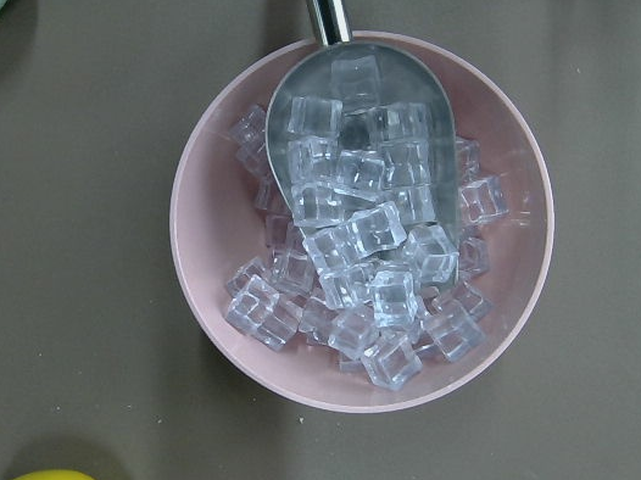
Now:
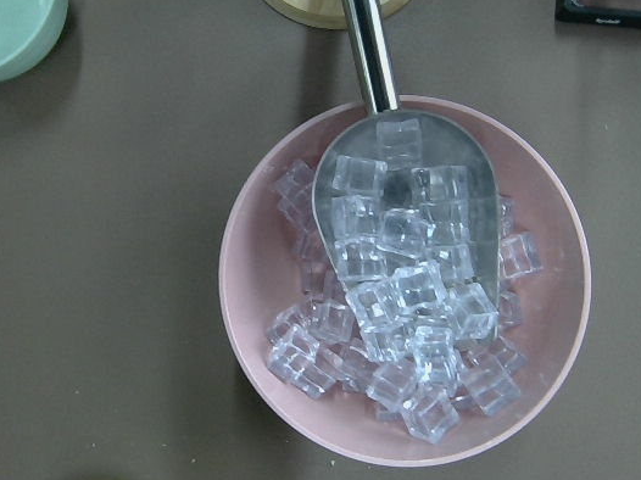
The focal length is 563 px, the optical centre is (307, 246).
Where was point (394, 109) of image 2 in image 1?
[345, 41]
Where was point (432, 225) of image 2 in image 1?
[391, 168]
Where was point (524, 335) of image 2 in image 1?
[490, 282]
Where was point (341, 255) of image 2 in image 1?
[298, 200]
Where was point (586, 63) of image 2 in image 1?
[557, 6]
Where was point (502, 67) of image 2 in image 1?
[470, 11]
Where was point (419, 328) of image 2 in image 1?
[379, 273]
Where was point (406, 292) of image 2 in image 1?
[364, 237]
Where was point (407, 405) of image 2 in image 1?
[369, 352]
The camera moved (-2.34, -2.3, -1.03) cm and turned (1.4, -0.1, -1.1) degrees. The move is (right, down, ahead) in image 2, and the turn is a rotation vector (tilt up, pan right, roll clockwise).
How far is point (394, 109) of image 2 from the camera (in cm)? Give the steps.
In image 1: (345, 41)
Lens distortion: small
Corrected for the turn = (345, 41) rotated by (-1.4, 0.1, 1.1) degrees = (349, 57)
Disparity in y = 57 - 109 = -52 px
Pixels from centre = 57 - 246 = -189 px
Depth = (focal length * move down - pixels from centre * move ahead) / disparity = (563 * (-2.3) - (-189) * (-1.03)) / (-52) = (-1294.9 - 194.67) / (-52) = -1489.57 / (-52) = 28.6 cm
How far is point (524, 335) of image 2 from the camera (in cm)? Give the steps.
In image 1: (490, 282)
Lens distortion: small
Corrected for the turn = (490, 282) rotated by (-1.4, 0.1, 1.1) degrees = (491, 299)
Disparity in y = 299 - 335 = -36 px
Pixels from centre = 299 - 246 = 53 px
Depth = (focal length * move down - pixels from centre * move ahead) / disparity = (563 * (-2.3) - 53 * (-1.03)) / (-36) = (-1294.9 - (-54.59)) / (-36) = -1240.31 / (-36) = 34.5 cm
